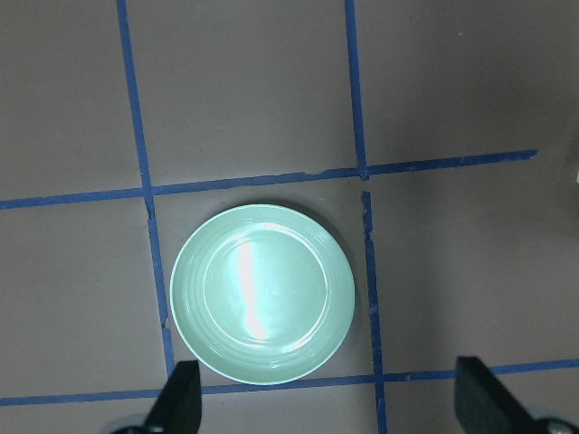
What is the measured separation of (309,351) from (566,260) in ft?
1.001

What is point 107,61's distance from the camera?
1.500 ft

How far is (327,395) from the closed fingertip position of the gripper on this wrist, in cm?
37.0

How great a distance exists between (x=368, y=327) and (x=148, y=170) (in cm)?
30.9

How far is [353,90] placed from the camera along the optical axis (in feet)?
1.481

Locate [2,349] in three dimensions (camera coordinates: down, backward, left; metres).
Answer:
(0.162, -0.505, 0.353)

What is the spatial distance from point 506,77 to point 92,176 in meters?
0.466

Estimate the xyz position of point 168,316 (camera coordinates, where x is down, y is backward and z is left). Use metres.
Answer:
(0.117, -0.492, 0.147)

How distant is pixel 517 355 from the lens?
0.481 metres

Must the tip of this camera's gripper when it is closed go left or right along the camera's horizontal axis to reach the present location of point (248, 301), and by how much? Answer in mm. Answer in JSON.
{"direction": "left", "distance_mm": 64}

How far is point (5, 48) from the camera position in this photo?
18.08 inches

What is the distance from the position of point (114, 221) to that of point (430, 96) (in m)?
0.378

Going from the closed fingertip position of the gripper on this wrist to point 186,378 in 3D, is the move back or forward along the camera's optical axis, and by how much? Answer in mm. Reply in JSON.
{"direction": "back", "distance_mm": 25}

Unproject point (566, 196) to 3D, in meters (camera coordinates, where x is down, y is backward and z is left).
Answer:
(-0.021, -0.456, -0.299)

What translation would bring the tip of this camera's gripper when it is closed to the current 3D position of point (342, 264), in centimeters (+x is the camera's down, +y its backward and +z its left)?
(-0.5, -30.7, -4.3)

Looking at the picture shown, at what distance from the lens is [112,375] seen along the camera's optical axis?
1.653 feet

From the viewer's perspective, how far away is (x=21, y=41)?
458 millimetres

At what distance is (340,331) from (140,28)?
0.399 m

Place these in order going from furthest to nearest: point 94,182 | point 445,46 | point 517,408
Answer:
point 94,182, point 445,46, point 517,408

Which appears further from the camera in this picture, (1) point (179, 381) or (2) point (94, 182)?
(2) point (94, 182)

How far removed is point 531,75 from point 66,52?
0.503 m

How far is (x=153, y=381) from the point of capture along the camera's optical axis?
0.503 metres

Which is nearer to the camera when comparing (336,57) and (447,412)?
(336,57)

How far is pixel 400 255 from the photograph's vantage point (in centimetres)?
47.2

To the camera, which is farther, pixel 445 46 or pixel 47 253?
pixel 47 253

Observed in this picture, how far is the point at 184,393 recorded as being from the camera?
0.422ft

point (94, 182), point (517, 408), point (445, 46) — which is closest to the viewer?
point (517, 408)
